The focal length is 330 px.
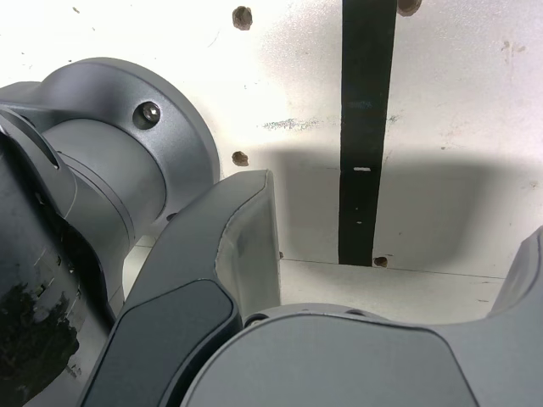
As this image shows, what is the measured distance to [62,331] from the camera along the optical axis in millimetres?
114

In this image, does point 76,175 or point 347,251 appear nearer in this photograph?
point 76,175

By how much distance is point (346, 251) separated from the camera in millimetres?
200

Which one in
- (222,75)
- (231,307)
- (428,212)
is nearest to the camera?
(231,307)

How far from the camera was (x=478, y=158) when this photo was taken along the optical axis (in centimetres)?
15.0

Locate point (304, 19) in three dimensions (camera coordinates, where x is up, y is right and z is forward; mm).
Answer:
(74, 14, 132)

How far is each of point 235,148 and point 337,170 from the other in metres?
0.05

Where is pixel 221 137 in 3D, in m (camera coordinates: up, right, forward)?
(0.034, -0.024, 0.171)

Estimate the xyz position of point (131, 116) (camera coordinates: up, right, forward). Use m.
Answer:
(0.040, -0.063, 0.152)

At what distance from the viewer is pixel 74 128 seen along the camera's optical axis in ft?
0.47

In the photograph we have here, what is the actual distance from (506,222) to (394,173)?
2.51 inches

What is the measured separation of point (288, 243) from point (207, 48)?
118 mm

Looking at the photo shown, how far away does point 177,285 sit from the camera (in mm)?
75

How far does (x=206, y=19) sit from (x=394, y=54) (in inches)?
3.13

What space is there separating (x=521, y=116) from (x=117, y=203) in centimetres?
17.1

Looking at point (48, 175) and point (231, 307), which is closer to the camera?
point (231, 307)

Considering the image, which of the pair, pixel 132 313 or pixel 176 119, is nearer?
pixel 132 313

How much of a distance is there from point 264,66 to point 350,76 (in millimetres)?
38

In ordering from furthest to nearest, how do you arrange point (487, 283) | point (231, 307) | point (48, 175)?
1. point (487, 283)
2. point (48, 175)
3. point (231, 307)

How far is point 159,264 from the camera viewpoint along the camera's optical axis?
8.1 cm

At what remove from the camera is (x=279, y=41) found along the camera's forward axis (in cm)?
13.8

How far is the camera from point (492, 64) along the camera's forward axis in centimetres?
12.7

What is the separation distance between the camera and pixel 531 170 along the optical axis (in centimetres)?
14.8
